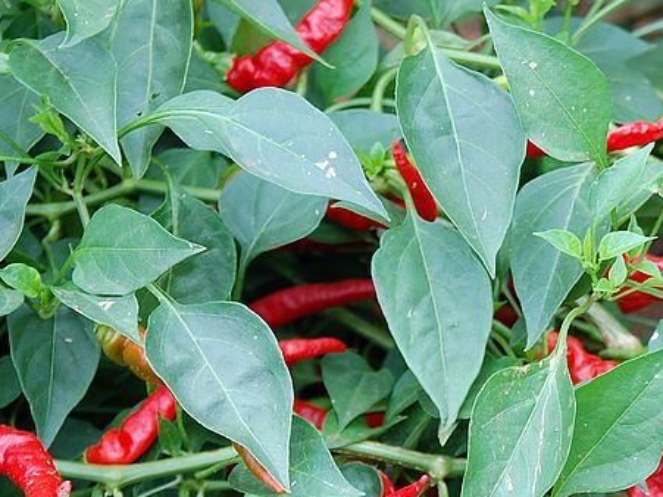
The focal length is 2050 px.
the green leaf at [274, 141] z distance from camera:
0.60m
the green leaf at [274, 141] measured width:
0.03m
the green leaf at [274, 141] len:
0.07m
